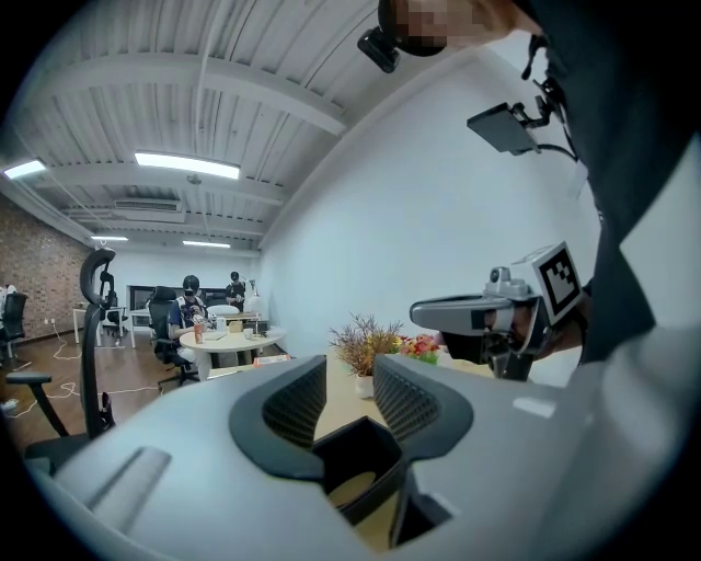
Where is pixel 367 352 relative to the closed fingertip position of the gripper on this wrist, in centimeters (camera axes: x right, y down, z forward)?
(4.8, 18.2, 37.9)

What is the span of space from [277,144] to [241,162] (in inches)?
27.55

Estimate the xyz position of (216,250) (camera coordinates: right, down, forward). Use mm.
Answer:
(-4043, -821, 4192)

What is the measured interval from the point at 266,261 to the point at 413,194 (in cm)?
382.1

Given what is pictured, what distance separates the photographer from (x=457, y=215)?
2.679 ft

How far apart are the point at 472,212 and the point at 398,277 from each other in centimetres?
62.8

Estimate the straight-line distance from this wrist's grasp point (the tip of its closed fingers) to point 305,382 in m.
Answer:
0.043

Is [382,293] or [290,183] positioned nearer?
[382,293]

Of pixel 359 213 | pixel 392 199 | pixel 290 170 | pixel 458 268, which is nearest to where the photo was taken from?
pixel 458 268

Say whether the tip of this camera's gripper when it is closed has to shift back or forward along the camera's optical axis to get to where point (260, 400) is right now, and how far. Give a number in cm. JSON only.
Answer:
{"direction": "back", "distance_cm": 5.3}

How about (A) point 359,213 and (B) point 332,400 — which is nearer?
(B) point 332,400

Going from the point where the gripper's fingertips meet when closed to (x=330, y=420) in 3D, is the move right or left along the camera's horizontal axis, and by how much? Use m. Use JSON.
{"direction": "left", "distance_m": 0.062}

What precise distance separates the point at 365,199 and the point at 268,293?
129.73 inches

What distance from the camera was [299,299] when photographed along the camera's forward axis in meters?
2.385

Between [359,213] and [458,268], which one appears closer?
[458,268]

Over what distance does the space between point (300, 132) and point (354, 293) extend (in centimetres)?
211.5

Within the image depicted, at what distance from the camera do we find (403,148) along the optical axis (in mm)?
1056

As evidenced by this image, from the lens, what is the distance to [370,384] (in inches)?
18.92

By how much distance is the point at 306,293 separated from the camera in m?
2.222

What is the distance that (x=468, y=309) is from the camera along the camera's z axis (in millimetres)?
119

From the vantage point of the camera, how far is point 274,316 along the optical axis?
134.89 inches

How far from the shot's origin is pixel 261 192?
8.187ft

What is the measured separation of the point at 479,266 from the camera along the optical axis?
73.5 centimetres

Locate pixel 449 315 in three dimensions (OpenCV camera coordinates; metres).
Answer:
(0.085, 0.032, 0.125)

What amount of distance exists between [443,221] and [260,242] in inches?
195.92

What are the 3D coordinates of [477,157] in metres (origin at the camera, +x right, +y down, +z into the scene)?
(0.732, -0.692, 0.680)

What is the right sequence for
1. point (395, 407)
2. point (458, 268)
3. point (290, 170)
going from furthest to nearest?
1. point (290, 170)
2. point (458, 268)
3. point (395, 407)
